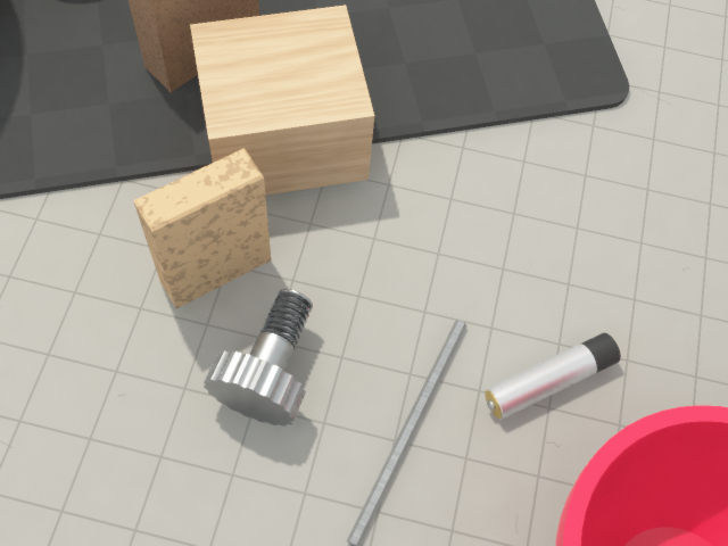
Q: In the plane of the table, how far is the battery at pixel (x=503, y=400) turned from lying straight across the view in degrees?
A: Roughly 27°.
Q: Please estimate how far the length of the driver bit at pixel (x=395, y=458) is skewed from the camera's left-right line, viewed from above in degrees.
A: Roughly 64°.
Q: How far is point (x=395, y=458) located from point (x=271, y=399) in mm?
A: Roughly 44 millimetres.
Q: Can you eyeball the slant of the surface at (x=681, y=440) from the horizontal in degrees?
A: Roughly 79°.
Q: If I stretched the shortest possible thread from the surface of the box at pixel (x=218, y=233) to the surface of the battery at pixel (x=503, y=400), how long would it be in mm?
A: Roughly 82 millimetres.
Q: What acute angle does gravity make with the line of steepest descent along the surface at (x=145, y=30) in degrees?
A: Roughly 0°.
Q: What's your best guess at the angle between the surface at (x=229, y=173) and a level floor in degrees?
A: Roughly 0°.
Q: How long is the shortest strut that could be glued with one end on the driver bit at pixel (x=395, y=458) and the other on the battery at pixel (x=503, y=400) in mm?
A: Roughly 14 millimetres.
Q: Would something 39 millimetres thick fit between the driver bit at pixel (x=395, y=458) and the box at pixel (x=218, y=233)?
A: Yep.
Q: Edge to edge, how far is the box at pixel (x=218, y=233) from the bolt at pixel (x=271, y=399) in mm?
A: Roughly 18 millimetres.
